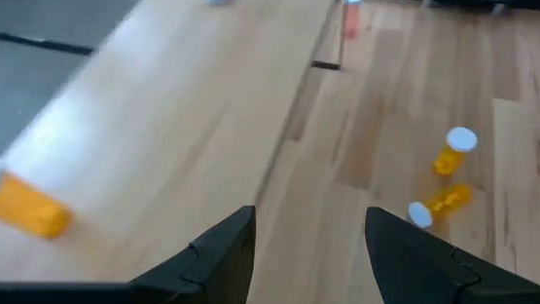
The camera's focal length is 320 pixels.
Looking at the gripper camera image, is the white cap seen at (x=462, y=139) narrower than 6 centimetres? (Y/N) Y.
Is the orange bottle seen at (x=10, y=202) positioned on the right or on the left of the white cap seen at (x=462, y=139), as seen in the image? Left.
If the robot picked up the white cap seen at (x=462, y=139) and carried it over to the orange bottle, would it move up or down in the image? Down.
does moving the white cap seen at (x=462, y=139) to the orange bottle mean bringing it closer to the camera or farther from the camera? Closer.
